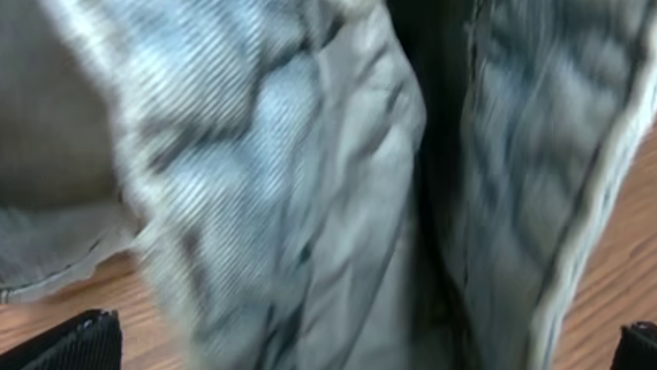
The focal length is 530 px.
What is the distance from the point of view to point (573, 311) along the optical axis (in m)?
0.399

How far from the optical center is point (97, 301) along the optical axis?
392mm

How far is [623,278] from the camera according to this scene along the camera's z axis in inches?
16.04

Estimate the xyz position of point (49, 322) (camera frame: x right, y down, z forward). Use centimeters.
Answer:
(-19.3, 9.5, 38.7)

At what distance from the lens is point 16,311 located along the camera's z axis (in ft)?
1.274

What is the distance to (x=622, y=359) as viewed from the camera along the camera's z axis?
92 millimetres

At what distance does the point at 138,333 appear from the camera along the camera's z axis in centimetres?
38.7

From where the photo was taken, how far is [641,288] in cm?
40.6

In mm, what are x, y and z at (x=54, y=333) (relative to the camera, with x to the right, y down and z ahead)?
(-42, 23, 86)

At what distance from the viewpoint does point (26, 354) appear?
0.079 metres

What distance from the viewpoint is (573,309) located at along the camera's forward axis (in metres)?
0.400

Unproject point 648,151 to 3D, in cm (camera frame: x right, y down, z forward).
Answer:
(28.3, -3.0, 44.0)
